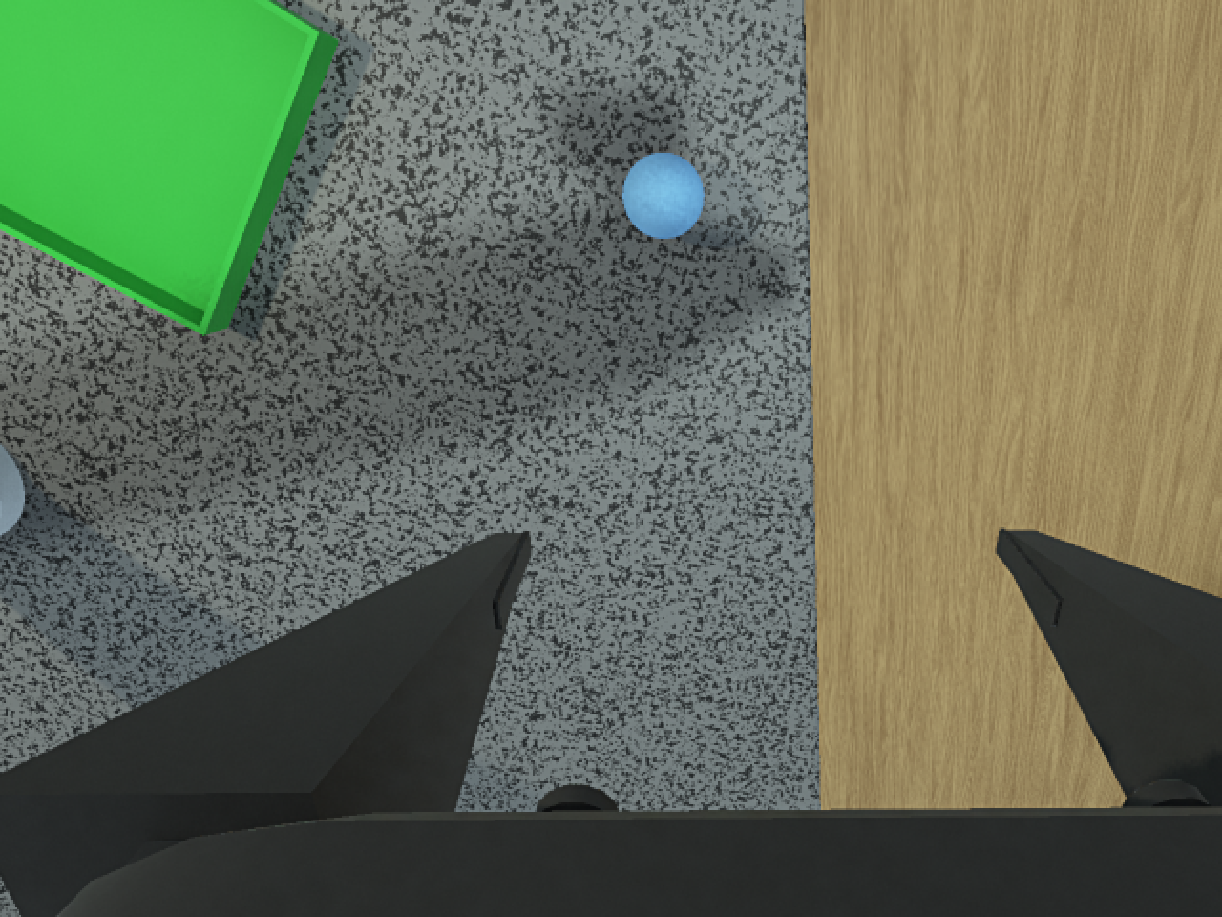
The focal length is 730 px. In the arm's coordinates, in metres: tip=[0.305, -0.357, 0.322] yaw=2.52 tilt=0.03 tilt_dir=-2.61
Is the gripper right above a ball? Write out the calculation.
Ball: at (663, 195)
Where the gripper would land: (705, 272)
Offset right in the picture: about -0.022 m
Offset up in the picture: about 0.043 m
Picture right, in the arm's axes = (cos(yaw), sin(yaw)) = (cos(2.52), sin(2.52)) = (-0.813, 0.582)
Picture up, in the arm's axes = (-sin(yaw), cos(yaw)) = (-0.582, -0.813)
Move = offset right * picture right + offset up * picture up = -0.022 * (-0.813, 0.582) + 0.043 * (-0.582, -0.813) = (-0.007, -0.048) m
Goal = tip + move = (0.305, -0.357) + (-0.007, -0.048) = (0.298, -0.405) m
Distance to move = sqrt((-0.007)^2 + (-0.048)^2) = 0.049 m
Lined up (within 0.02 m)? 0.049 >= 0.02, so no
